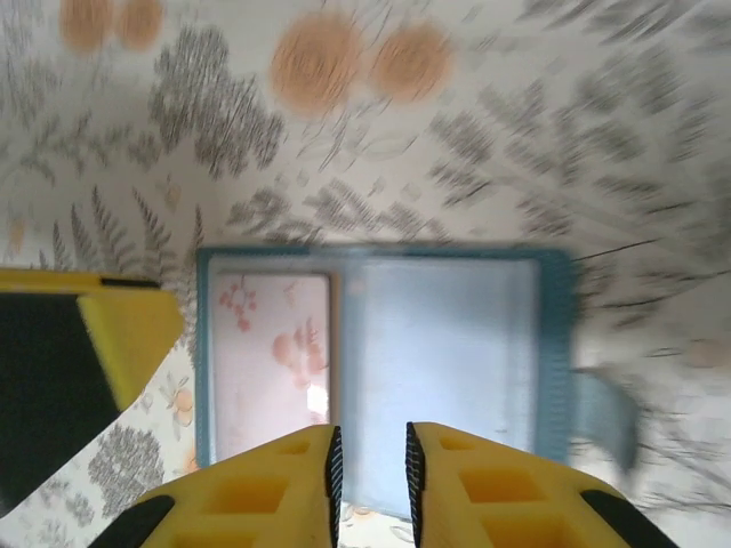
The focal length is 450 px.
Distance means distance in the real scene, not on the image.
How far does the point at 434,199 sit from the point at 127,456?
8.14 inches

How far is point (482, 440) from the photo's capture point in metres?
0.08

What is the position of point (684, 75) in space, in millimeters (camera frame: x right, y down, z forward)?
(96, -60, 135)

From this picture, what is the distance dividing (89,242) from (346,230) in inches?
6.05

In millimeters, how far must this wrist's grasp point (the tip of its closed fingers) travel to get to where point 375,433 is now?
78

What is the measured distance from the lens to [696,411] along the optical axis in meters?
0.14

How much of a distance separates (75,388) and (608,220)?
6.51 inches

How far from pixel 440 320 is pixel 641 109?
0.09 metres

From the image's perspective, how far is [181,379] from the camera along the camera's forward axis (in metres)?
0.22

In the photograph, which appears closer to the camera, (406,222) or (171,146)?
(406,222)

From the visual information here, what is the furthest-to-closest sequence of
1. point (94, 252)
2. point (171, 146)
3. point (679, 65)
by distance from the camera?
point (94, 252) → point (171, 146) → point (679, 65)

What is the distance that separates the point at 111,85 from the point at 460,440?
0.810 feet

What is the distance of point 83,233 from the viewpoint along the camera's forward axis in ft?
0.79

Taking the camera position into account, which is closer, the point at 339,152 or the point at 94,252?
the point at 339,152

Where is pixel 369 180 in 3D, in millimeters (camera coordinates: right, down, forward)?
(0, -36, 175)

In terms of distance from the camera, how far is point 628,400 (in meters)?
0.14

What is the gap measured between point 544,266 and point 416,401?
0.213 ft

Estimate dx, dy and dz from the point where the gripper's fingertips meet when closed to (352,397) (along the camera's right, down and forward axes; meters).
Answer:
(-0.007, 0.012, 0.076)

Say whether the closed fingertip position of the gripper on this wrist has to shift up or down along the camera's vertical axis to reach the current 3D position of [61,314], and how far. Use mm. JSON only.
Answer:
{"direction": "up", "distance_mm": 25}

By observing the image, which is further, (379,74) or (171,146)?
(171,146)

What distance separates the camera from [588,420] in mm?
148

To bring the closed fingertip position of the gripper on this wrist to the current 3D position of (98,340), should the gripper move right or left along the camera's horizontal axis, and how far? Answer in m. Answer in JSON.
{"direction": "left", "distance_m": 0.075}

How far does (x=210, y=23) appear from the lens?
7.99 inches

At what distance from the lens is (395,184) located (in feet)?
0.56

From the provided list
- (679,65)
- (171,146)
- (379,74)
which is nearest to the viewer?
(679,65)

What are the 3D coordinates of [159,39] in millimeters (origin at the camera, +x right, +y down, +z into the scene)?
(-102, -114, 215)

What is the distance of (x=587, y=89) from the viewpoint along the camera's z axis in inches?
5.70
